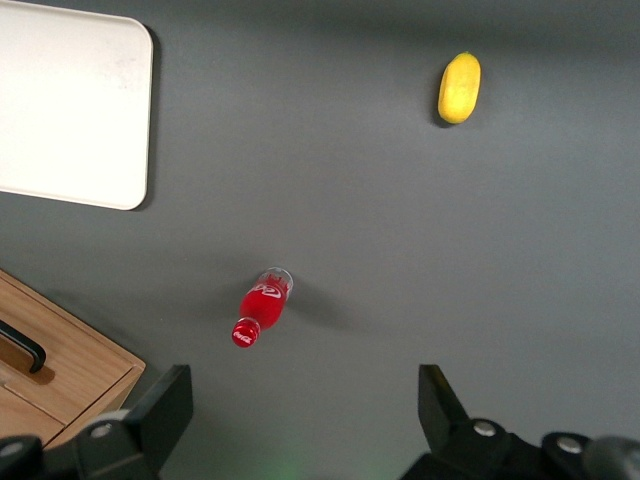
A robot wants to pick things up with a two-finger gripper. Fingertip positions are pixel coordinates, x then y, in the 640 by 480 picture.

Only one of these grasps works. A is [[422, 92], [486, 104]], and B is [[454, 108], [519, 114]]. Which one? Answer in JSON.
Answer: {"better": "A", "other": "finger_hits_object"}

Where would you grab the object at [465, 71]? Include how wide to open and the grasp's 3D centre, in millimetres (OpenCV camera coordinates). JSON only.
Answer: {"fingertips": [[432, 86], [480, 93]], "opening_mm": 66, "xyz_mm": [180, -205, 524]}

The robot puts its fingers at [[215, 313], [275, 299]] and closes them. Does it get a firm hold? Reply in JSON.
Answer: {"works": false, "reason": "slips"}

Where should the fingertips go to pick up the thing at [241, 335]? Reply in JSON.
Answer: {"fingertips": [[231, 315], [268, 335]]}

